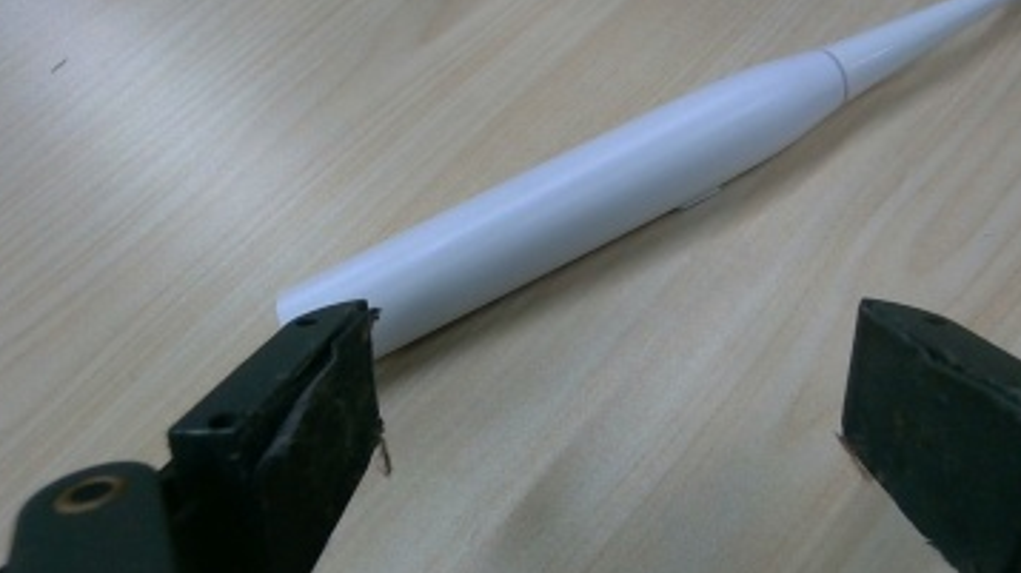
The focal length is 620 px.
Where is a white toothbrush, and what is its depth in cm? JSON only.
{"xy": [526, 226], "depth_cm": 14.7}
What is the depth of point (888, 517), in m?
0.117
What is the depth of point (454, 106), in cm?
20.1
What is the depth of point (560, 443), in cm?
13.9
